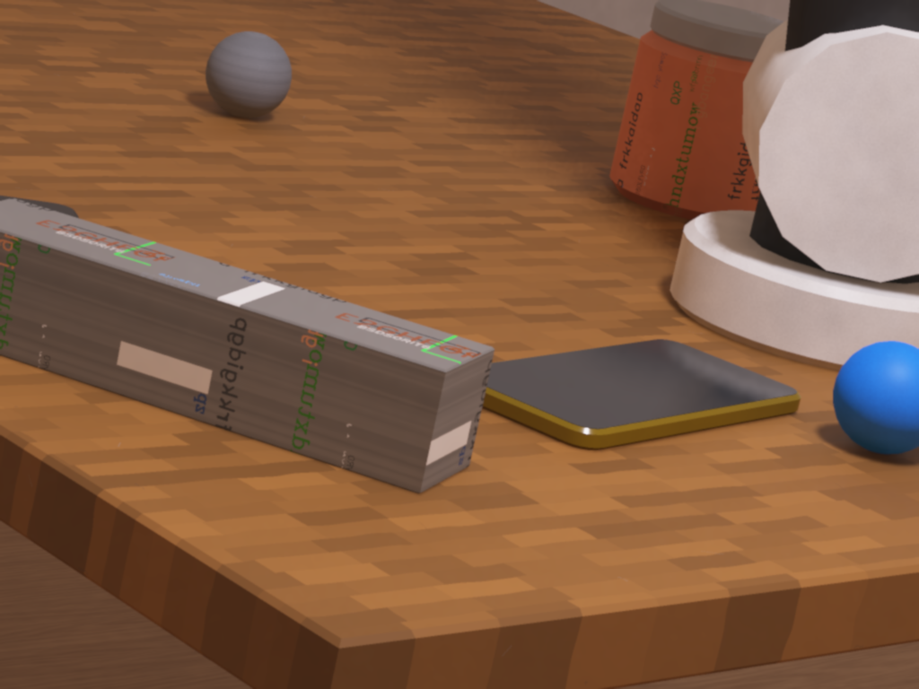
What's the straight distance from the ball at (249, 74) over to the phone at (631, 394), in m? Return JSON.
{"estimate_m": 0.42}
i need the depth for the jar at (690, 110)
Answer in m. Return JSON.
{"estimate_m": 1.50}
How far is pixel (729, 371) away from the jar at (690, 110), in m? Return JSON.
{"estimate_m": 0.31}
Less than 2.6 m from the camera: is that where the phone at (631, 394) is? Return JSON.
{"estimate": true}
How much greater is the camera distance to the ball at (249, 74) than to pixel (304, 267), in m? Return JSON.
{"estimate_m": 0.24}
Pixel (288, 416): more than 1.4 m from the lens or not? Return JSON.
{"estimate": false}
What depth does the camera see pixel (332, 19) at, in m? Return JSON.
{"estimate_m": 1.86}
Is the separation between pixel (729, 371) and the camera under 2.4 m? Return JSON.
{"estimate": true}
